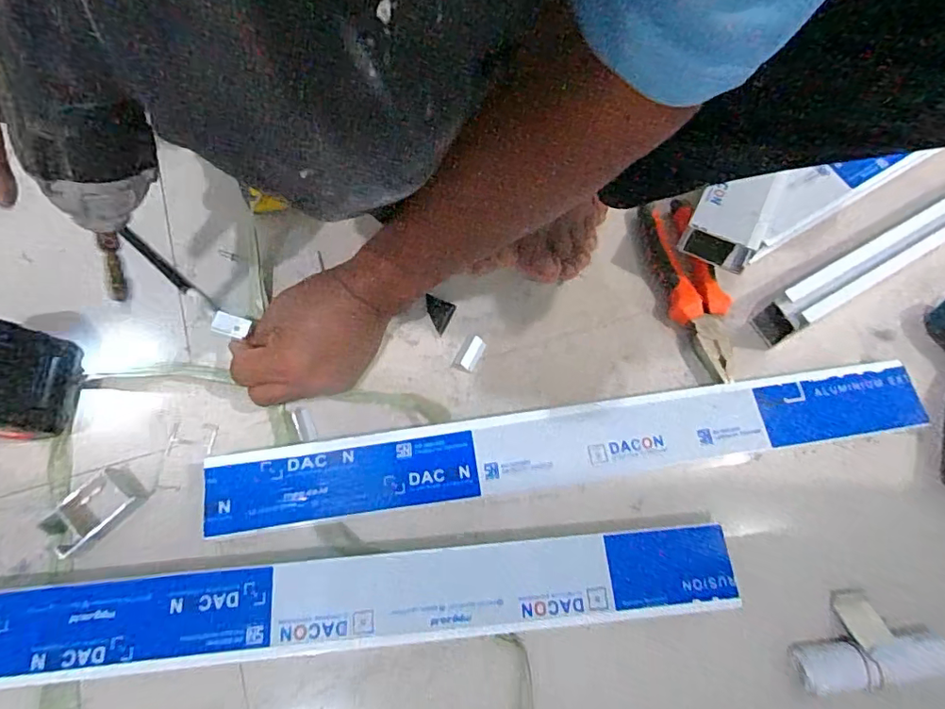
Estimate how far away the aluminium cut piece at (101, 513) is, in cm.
40.4
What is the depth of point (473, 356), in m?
0.48
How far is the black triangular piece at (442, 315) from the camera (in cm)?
49.3
